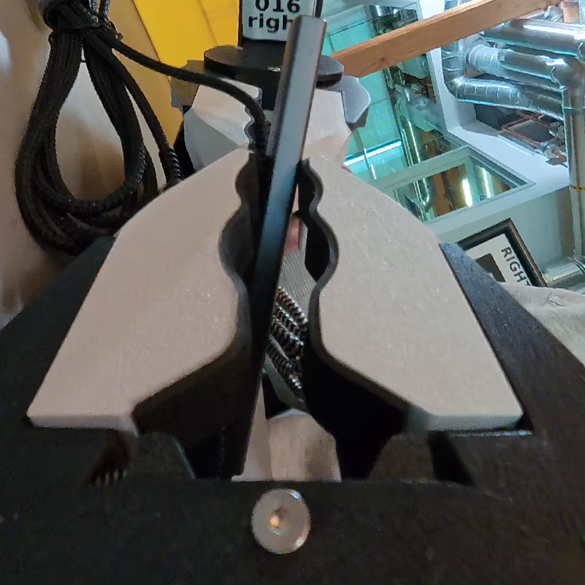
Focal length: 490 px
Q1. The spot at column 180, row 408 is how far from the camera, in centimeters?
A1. 7.2

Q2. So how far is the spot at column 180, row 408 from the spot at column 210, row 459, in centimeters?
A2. 5.1

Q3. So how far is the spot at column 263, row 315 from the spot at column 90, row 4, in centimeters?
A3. 13.7

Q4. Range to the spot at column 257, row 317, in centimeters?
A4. 12.1

